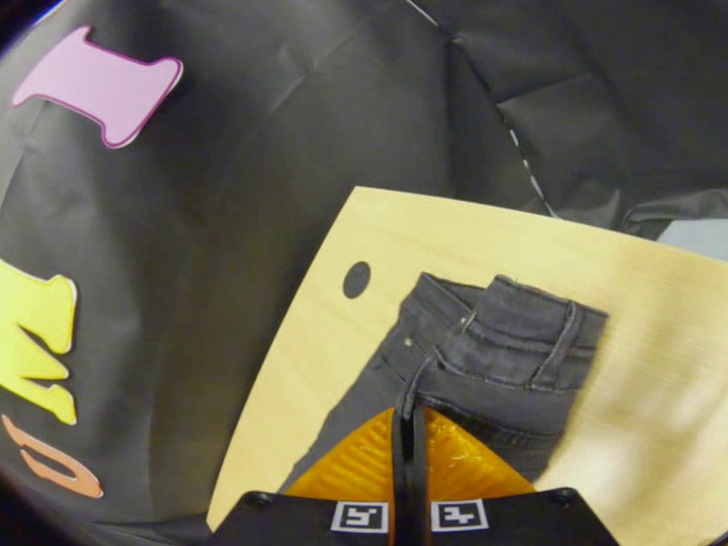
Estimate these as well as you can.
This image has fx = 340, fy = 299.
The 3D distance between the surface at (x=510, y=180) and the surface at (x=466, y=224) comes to 567 millimeters.
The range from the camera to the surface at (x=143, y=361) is 430 millimeters.
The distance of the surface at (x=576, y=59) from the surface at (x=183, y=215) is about 824 millimeters.
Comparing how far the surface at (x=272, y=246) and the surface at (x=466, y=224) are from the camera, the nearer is the surface at (x=466, y=224).
